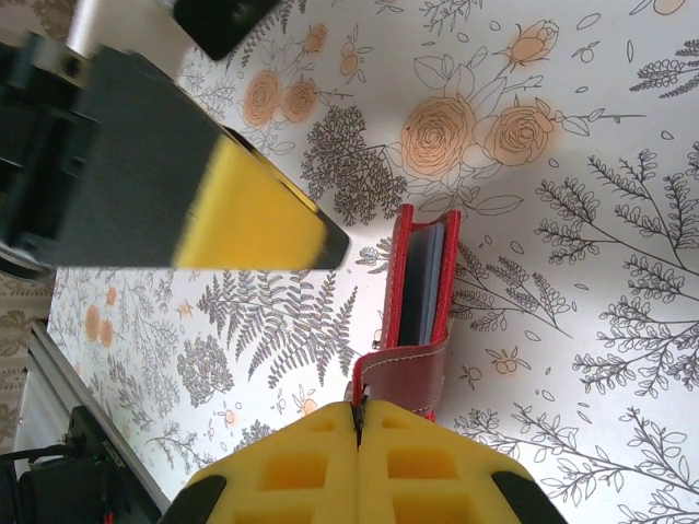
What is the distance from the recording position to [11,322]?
1.925 ft

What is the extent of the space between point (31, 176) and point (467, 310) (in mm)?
165

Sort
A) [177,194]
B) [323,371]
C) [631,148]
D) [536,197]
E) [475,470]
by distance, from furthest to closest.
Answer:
[323,371] > [536,197] > [631,148] > [177,194] > [475,470]

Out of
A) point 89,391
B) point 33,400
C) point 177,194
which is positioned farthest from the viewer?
point 33,400

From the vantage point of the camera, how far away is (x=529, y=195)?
0.18m

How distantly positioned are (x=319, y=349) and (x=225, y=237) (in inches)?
5.97

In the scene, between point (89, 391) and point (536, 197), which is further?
point (89, 391)

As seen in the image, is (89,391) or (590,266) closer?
(590,266)

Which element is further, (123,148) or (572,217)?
(572,217)

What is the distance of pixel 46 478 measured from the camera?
36.2 cm

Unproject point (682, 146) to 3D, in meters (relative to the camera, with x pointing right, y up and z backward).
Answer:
(0.115, 0.040, -0.145)

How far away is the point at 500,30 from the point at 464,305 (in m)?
0.12

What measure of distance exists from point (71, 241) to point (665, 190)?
187mm

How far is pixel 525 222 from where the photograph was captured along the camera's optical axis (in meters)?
0.18

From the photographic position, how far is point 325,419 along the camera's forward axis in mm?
81

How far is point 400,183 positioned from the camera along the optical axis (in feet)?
0.72

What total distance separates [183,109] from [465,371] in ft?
0.50

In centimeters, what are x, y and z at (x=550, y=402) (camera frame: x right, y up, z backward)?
(8.0, -5.5, -16.7)

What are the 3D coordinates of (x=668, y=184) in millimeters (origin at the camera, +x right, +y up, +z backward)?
(112, 27, -147)

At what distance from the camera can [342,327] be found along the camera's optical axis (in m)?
0.24

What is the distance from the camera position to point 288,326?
0.27 metres

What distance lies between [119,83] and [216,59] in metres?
0.07

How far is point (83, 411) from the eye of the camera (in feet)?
1.49
